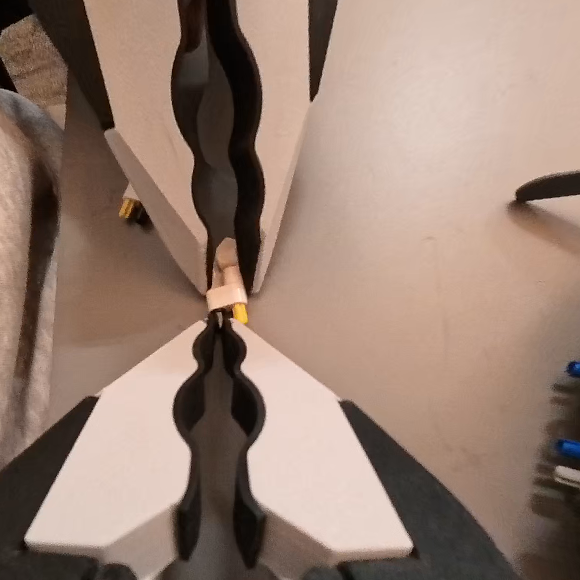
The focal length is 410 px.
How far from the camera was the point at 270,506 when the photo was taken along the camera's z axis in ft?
0.213

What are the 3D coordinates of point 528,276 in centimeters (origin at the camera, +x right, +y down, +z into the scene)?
(7.7, -0.1, 15.7)

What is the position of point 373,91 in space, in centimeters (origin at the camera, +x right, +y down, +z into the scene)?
(3.0, -7.7, 19.0)

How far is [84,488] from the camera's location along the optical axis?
62 mm

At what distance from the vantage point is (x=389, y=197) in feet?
0.563

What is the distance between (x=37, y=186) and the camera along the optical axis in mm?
193

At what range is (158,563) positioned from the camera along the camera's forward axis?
6.1 cm

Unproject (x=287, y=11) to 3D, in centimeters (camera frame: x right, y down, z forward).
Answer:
(-0.4, -7.8, 13.6)

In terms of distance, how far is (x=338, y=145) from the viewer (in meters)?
0.182

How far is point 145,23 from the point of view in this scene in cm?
11.8

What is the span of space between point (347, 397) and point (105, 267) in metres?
0.113

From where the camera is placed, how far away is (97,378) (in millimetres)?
150

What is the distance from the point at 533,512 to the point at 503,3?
0.190 metres

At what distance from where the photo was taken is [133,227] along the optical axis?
0.575 ft
